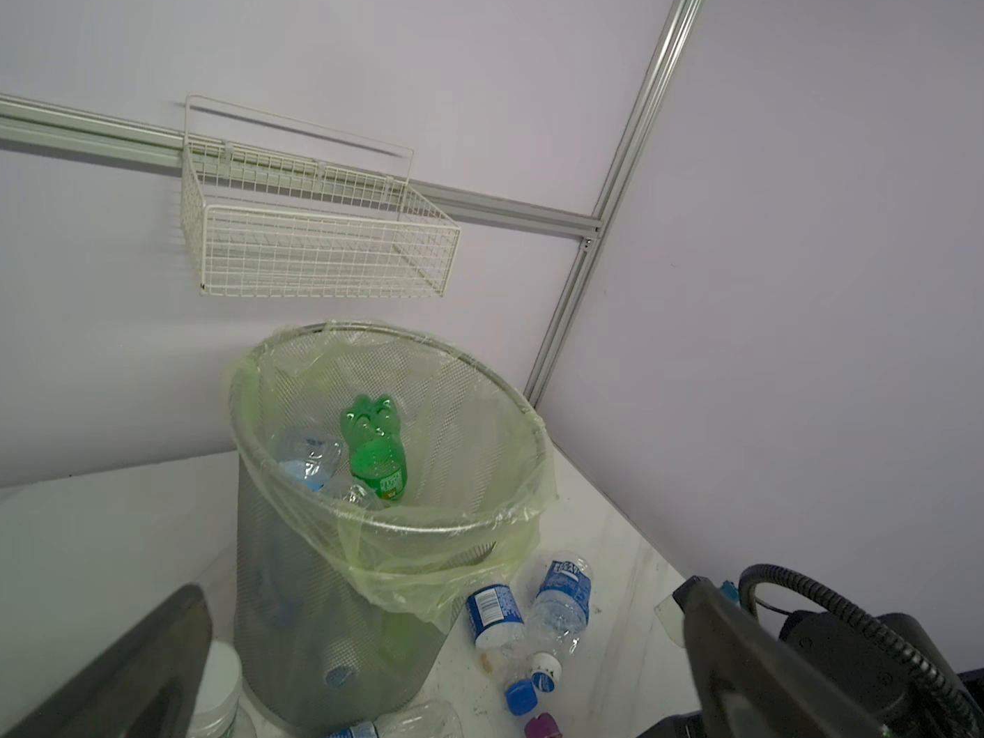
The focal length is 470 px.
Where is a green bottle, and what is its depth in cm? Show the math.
Position in the image: (377, 461)
Opposite edges: (349, 452), (401, 444)
Size in pixels = sqrt((401 - 349)^2 + (452 - 444)^2) = 53 px
Real size ≈ 5.4 cm
Depth = focal length * real size / size in pixels = 470 * 5.4 / 53 = 47.9 cm
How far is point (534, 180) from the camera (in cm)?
77.8
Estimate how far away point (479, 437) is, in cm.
48.5
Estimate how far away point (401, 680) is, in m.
0.41
